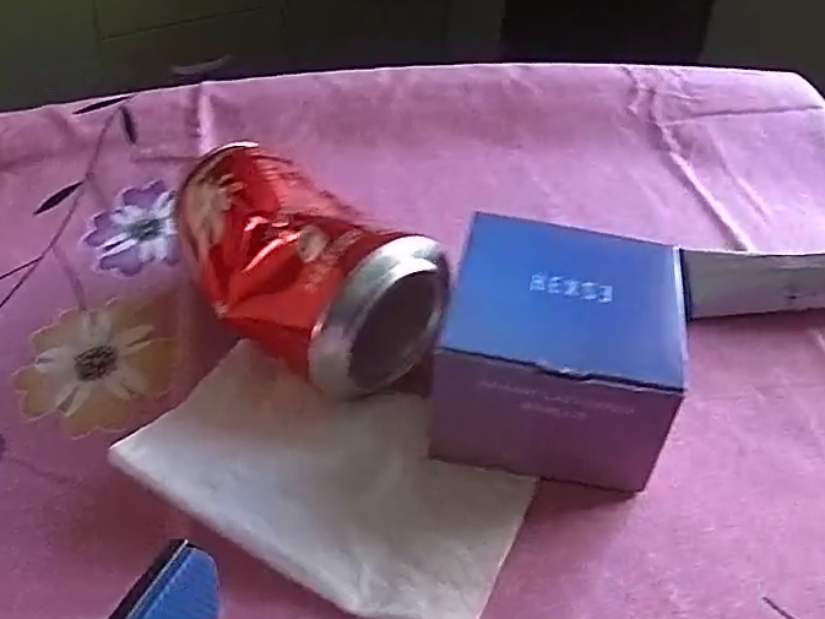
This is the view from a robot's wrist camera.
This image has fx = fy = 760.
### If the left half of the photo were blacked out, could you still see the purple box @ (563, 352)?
yes

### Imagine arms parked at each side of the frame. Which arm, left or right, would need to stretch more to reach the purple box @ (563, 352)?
left

